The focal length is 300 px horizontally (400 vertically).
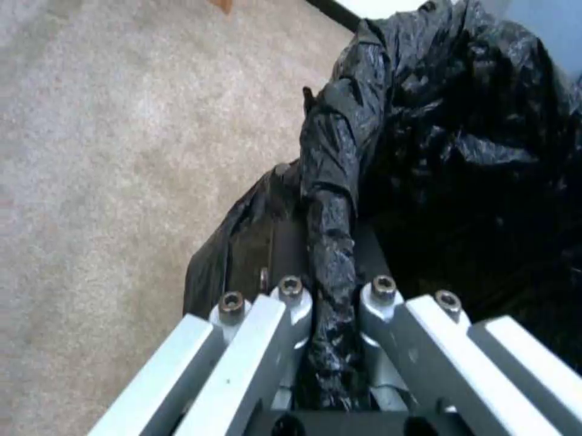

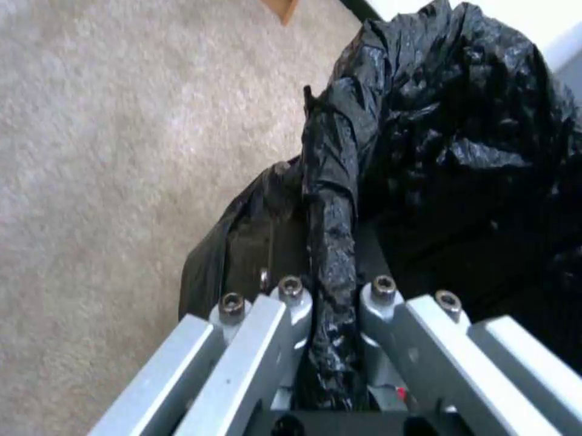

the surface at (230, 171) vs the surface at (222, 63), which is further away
the surface at (222, 63)

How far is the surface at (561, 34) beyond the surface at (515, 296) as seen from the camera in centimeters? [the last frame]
71.5 cm

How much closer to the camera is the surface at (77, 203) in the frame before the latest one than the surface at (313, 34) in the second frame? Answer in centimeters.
35.3 cm

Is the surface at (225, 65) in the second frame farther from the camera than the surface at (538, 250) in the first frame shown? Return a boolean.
true

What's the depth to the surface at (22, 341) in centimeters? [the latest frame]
25.6 cm

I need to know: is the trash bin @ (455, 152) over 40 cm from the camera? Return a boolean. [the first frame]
false

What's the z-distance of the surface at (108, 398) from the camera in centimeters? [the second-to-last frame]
33.0 cm

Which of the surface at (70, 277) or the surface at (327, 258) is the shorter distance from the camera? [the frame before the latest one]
the surface at (327, 258)

